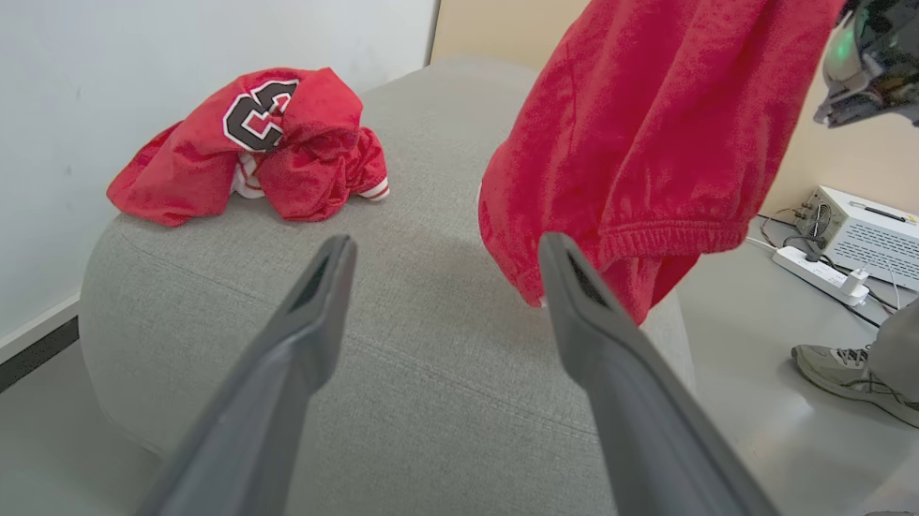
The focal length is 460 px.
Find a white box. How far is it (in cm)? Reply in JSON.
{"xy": [876, 232], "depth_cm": 120.0}
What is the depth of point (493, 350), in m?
0.339
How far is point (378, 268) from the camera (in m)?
0.379
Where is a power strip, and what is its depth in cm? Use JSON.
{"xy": [821, 275], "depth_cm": 115.7}
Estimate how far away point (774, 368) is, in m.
0.873
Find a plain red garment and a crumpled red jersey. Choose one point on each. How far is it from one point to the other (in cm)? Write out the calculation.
Plain red garment: pixel (679, 68), depth ≈ 19.6 cm
Crumpled red jersey: pixel (258, 144), depth ≈ 36.6 cm
Gap across the image ≈ 24.9 cm
Depth gap = 36.6 - 19.6 = 17.0 cm
Total distance = sqrt(gap across the image^2 + depth gap^2) = sqrt(24.9^2 + 17.0^2) = 30.1 cm
